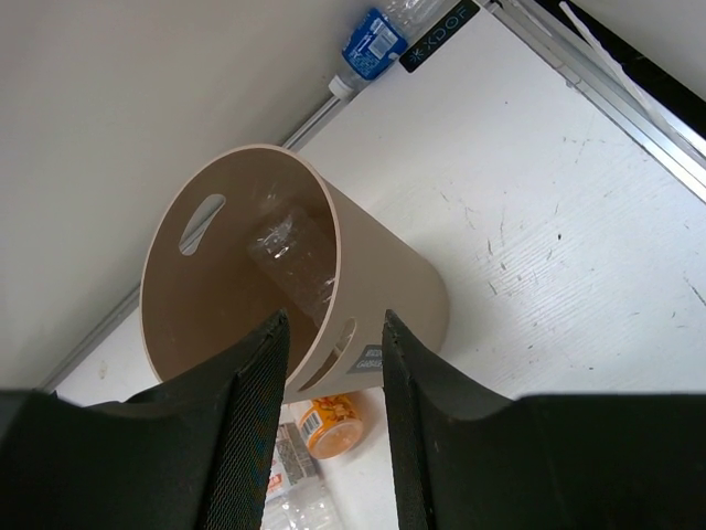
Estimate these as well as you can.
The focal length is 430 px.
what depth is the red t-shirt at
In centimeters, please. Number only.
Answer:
No red t-shirt in view.
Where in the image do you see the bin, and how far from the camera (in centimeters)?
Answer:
(397, 277), 33.3 cm
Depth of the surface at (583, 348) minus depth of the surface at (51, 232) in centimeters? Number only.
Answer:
-21.1
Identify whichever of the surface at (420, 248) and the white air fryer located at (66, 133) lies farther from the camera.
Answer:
Not in frame.
